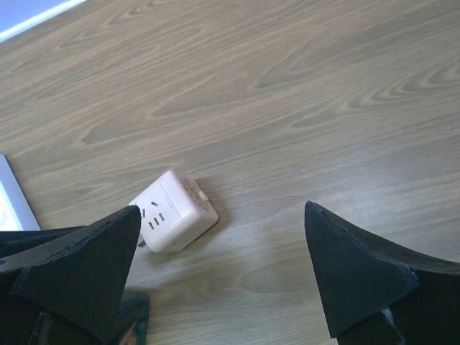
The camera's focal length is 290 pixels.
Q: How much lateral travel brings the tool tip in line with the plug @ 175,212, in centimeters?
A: About 4 cm to the left, I think.
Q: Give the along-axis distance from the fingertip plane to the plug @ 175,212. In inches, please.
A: The plug @ 175,212: 2 in.
